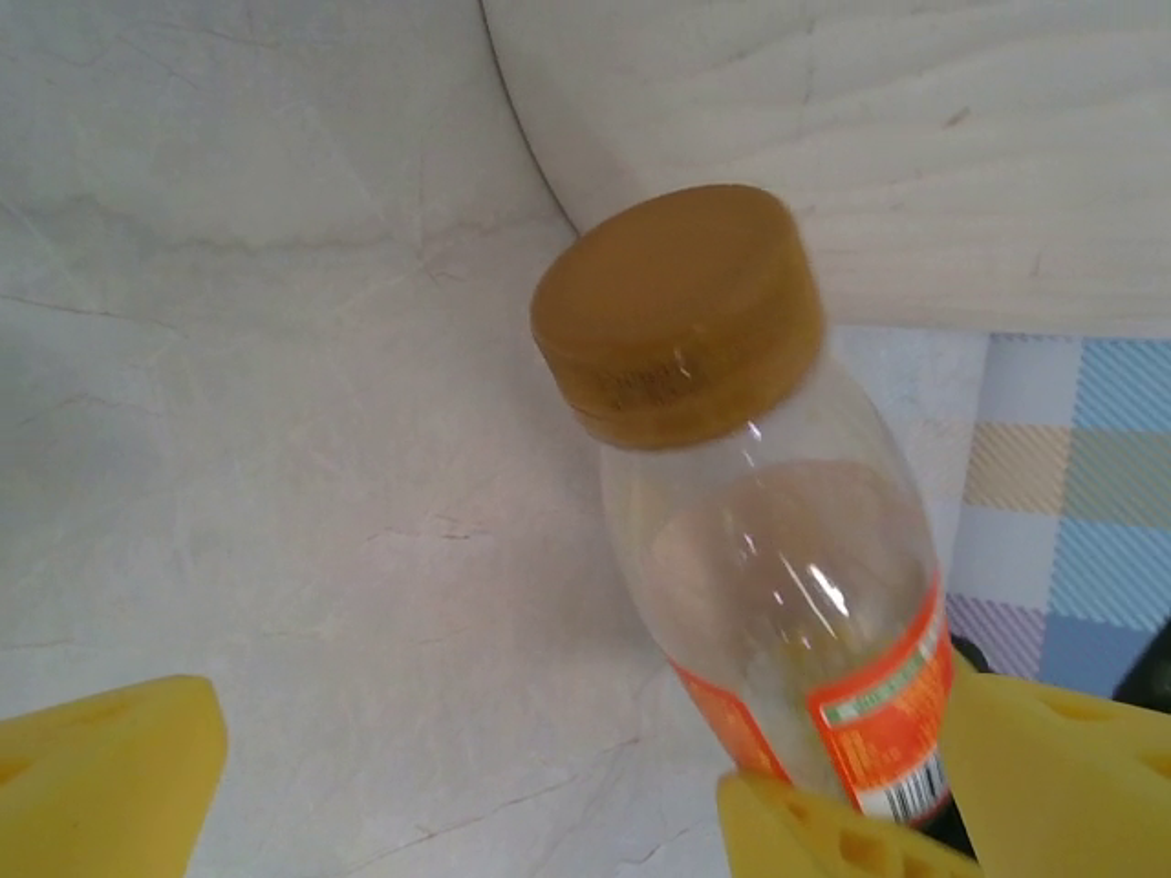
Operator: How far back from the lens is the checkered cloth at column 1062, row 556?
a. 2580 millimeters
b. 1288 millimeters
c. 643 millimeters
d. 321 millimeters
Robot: c.
